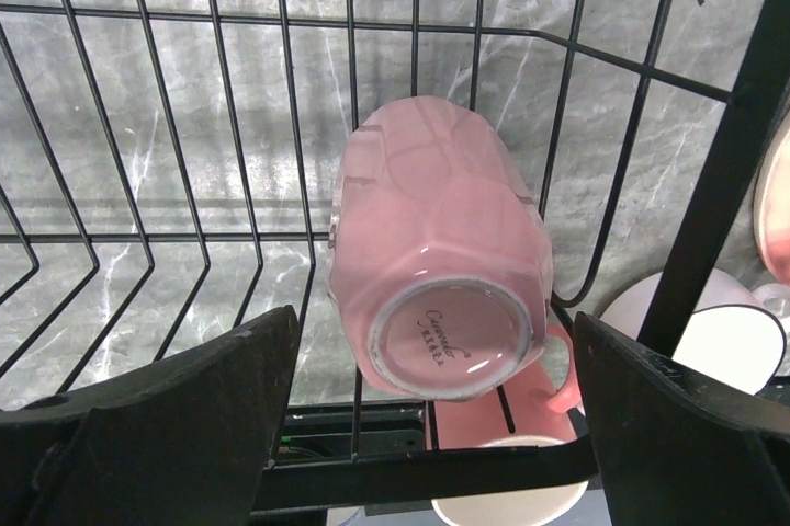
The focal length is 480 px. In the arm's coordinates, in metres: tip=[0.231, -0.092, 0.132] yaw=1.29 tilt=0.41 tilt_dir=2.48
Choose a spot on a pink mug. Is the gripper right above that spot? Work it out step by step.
Pink mug: at (440, 274)
Going straight down, the gripper lands at: (434, 321)
Offset right in the picture ≈ 0.000 m
Offset up in the picture ≈ 0.026 m
Picture right, in the arm's axes = (cos(yaw), sin(yaw)) = (cos(1.29), sin(1.29)) = (0.277, 0.961)
Picture up, in the arm's axes = (-sin(yaw), cos(yaw)) = (-0.961, 0.277)
Move = offset right × picture right + offset up × picture up = 0.000 × (0.277, 0.961) + 0.026 × (-0.961, 0.277) = (-0.025, 0.007) m
Goal = tip + move = (0.231, -0.092) + (-0.025, 0.007) = (0.206, -0.085) m
Distance to move = √((-0.025)² + 0.007²) = 0.026 m
Lined up (within 0.02 m)? 0.026 ≥ 0.02, so no
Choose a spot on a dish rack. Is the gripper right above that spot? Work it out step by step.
Dish rack: at (418, 473)
Going straight down, the gripper lands at: (434, 321)
Offset right in the picture ≈ -0.009 m
Offset up in the picture ≈ -0.040 m
Picture right, in the arm's axes = (cos(yaw), sin(yaw)) = (cos(1.29), sin(1.29)) = (0.277, 0.961)
Picture up, in the arm's axes = (-sin(yaw), cos(yaw)) = (-0.961, 0.277)
Move = offset right × picture right + offset up × picture up = -0.009 × (0.277, 0.961) + (-0.040) × (-0.961, 0.277) = (0.036, -0.020) m
Goal = tip + move = (0.231, -0.092) + (0.036, -0.020) = (0.267, -0.112) m
Distance to move = √(0.036² + (-0.020)²) = 0.041 m
Lined up (within 0.02 m)? 0.041 ≥ 0.02, so no
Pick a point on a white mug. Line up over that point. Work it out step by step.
White mug: at (731, 345)
Going straight down, the gripper lands at: (434, 321)
Offset right in the picture ≈ 0.187 m
Offset up in the picture ≈ -0.091 m
Picture right, in the arm's axes = (cos(yaw), sin(yaw)) = (cos(1.29), sin(1.29)) = (0.277, 0.961)
Picture up, in the arm's axes = (-sin(yaw), cos(yaw)) = (-0.961, 0.277)
Move = offset right × picture right + offset up × picture up = 0.187 × (0.277, 0.961) + (-0.091) × (-0.961, 0.277) = (0.139, 0.154) m
Goal = tip + move = (0.231, -0.092) + (0.139, 0.154) = (0.370, 0.062) m
Distance to move = √(0.139² + 0.154²) = 0.207 m
Lined up before moving (within 0.02 m)? 0.207 ≥ 0.02, so no
